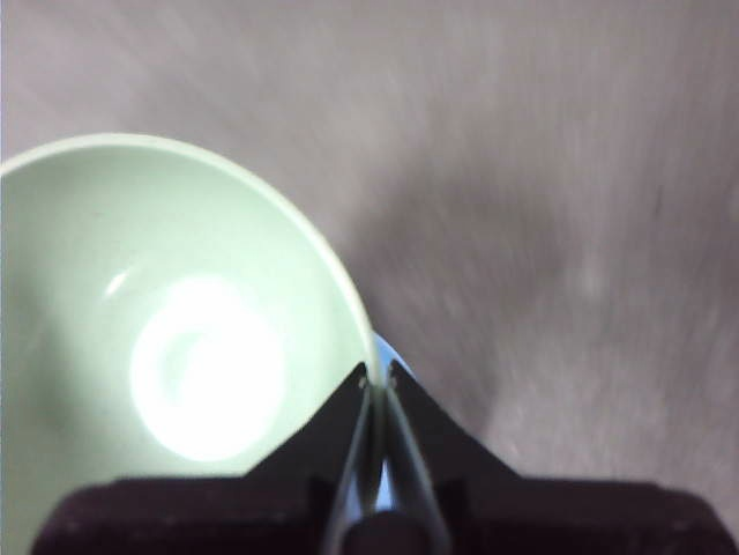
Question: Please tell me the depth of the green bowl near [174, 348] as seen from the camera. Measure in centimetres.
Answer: That's 18.2 cm.

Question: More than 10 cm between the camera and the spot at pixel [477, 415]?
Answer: yes

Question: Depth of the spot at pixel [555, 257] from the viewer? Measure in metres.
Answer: It's 0.281 m away.

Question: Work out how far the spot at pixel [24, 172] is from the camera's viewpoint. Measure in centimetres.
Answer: Close to 14.1 cm.

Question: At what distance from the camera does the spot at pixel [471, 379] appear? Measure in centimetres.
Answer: Somewhere near 27.2 cm.

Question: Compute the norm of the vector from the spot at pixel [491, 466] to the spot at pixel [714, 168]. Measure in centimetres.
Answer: Roughly 26.7 cm.

